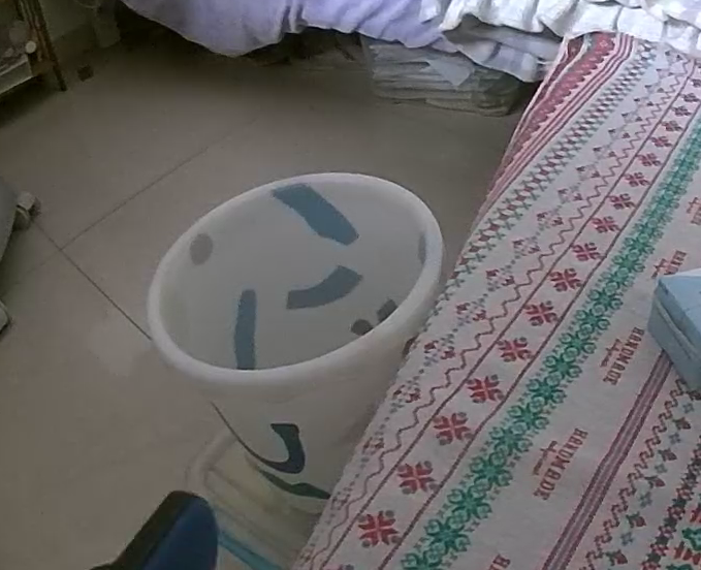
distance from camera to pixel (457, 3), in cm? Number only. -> 61.8
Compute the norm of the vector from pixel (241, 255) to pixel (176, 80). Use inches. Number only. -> 43.2
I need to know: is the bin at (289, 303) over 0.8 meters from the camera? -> no
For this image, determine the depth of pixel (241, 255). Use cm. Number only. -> 46.2
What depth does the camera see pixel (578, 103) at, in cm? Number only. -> 45.8
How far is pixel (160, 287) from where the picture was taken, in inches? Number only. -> 15.3
